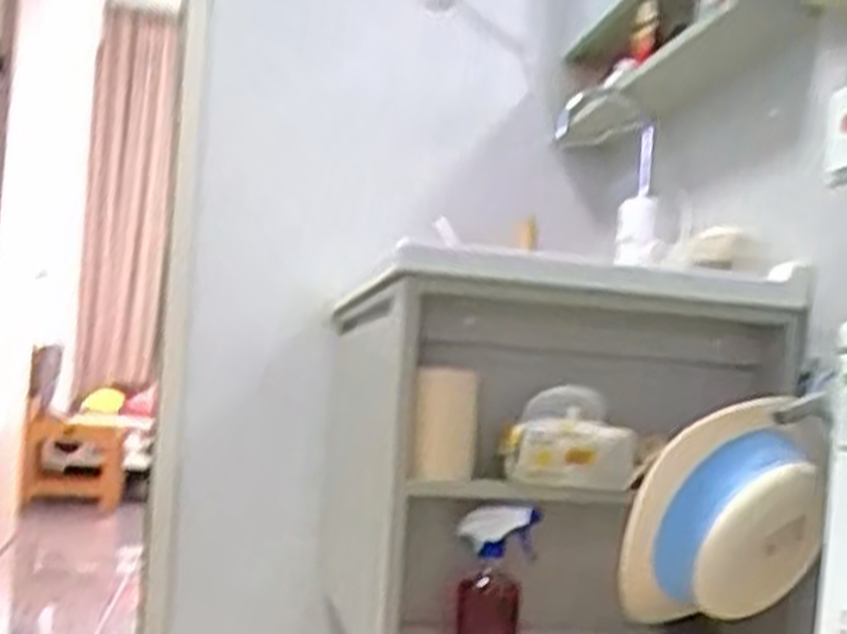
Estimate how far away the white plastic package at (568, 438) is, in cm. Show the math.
Endpoints: (503, 441), (637, 440)
Physical span ~ 15.4 cm
Apparent span = sqrt((637 - 503)**2 + (441 - 440)**2) = 134 px
Focal length ~ 1100 px
Distance from the camera = focal length * physical span / apparent span = 1100 * 15.4 / 134 = 126.4 cm
